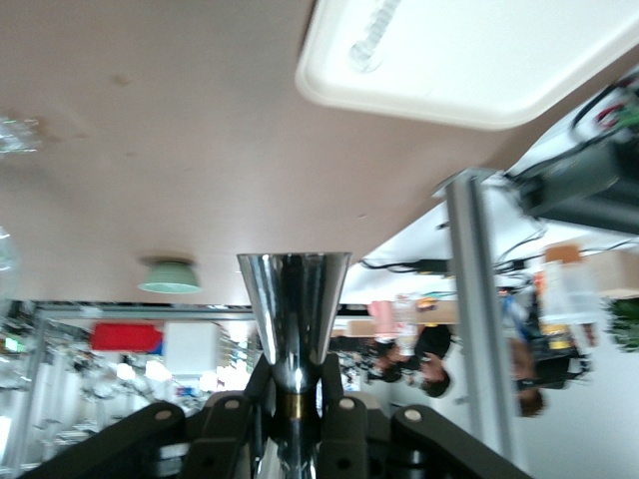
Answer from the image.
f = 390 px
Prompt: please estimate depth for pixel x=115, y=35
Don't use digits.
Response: eleven inches

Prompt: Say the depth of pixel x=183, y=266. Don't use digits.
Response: thirty-six inches

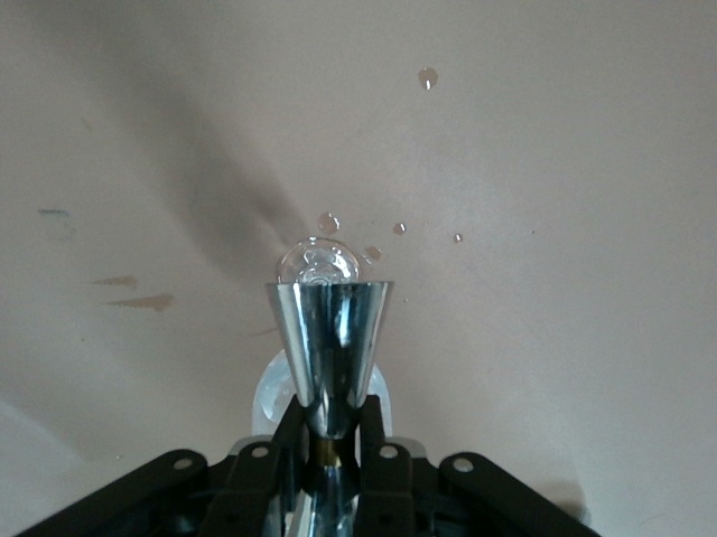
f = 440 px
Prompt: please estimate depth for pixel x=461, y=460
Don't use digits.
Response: four inches

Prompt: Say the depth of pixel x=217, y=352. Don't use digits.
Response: sixteen inches

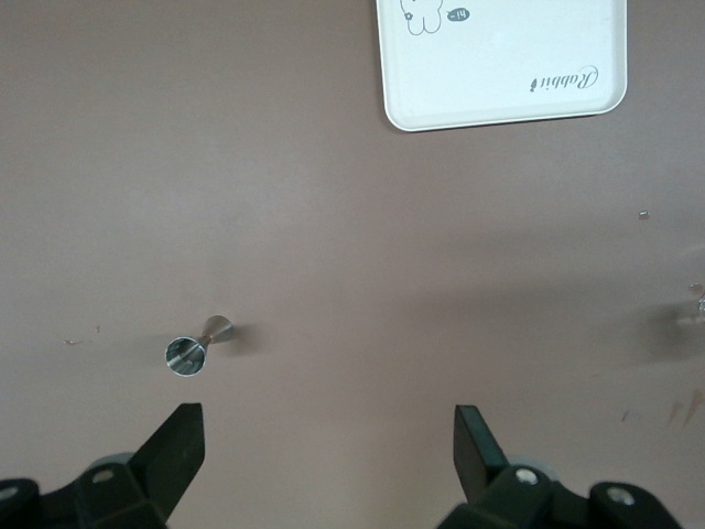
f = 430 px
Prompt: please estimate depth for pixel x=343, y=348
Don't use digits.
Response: twenty-four inches

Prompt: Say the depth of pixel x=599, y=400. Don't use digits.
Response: twenty-four inches

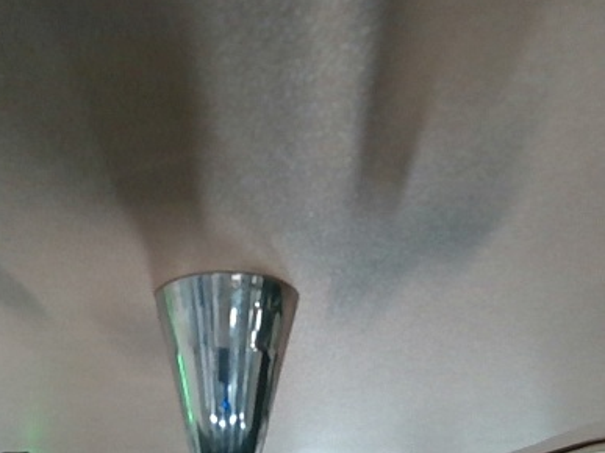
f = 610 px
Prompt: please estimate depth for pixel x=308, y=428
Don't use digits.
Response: fourteen inches

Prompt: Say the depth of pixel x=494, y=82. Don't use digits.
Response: four inches

